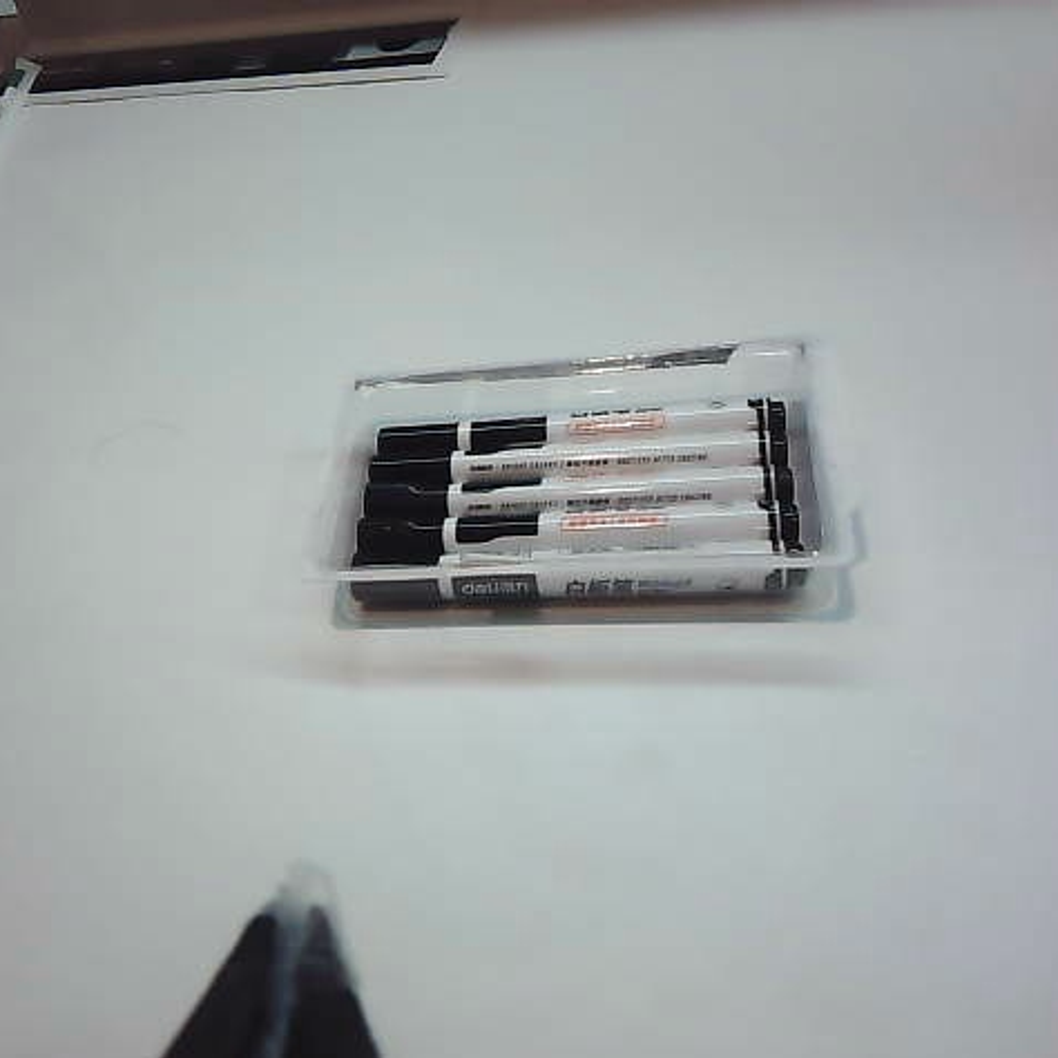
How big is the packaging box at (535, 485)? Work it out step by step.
Real span ~ 17.5 cm
Edge pixels: (339, 488), (830, 481)
Apparent span = sqrt((830 - 339)**2 + (488 - 481)**2) = 491 px
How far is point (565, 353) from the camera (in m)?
0.414
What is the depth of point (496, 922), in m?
0.273
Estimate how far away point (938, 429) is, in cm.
34.4
